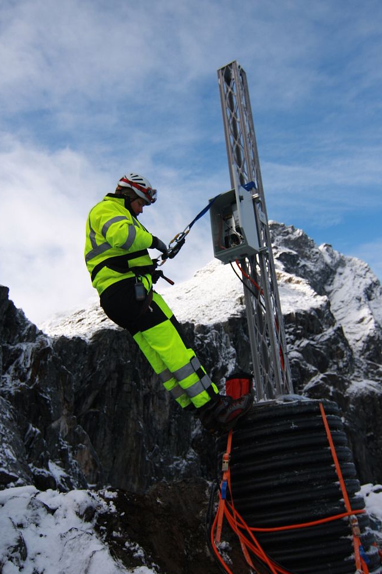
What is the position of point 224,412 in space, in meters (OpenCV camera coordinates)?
(0.27, 1.00, 4.09)

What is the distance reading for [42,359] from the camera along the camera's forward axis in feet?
81.6

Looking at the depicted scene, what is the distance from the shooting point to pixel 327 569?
3.54m

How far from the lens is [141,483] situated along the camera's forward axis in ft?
113

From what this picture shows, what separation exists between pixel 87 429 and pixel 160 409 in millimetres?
7074

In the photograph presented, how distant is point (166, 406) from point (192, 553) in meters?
36.4

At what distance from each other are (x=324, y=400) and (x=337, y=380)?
6238cm

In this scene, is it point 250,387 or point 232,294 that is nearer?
point 250,387

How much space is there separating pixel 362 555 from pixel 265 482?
0.81 metres

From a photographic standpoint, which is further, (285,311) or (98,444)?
(285,311)

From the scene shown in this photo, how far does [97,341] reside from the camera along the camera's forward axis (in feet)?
116

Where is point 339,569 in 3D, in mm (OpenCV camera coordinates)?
(1035, 1959, 3540)

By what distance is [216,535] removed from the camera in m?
3.49

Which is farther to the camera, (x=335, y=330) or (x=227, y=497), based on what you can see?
(x=335, y=330)

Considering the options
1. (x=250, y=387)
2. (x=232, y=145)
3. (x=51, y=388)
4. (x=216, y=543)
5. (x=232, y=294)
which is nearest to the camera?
(x=216, y=543)

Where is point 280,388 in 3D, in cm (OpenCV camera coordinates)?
(106, 120, 603)

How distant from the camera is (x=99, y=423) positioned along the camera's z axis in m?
34.0

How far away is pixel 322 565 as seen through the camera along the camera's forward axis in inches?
140

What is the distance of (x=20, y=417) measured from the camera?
21.6m

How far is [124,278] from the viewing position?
4345 mm

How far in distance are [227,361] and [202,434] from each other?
22.3 feet

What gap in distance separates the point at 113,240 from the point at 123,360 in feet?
108

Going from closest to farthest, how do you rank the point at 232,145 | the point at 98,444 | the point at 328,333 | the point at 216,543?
the point at 216,543, the point at 232,145, the point at 98,444, the point at 328,333
